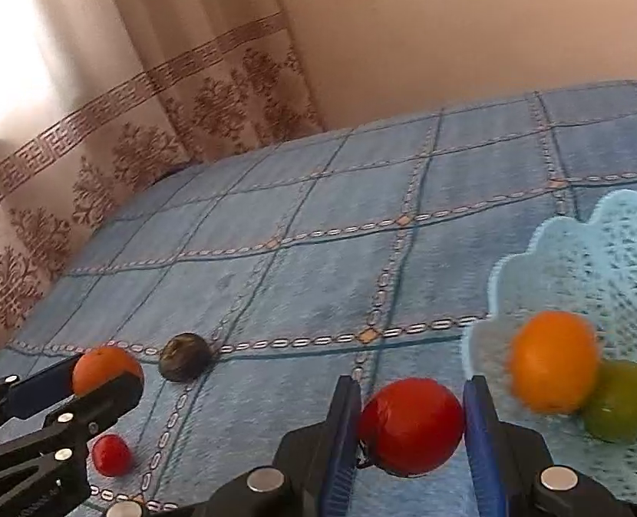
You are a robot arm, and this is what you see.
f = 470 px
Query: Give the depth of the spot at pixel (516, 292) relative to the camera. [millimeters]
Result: 191 millimeters or so.
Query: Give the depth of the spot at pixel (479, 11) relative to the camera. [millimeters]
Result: 1010 millimeters or so.
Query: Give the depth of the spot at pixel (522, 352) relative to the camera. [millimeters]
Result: 162 millimeters or so.
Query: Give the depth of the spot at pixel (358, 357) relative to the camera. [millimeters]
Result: 280 millimeters or so.
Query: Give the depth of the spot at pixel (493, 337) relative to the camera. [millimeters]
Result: 175 millimeters or so.
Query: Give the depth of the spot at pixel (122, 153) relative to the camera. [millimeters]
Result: 799 millimeters or so.
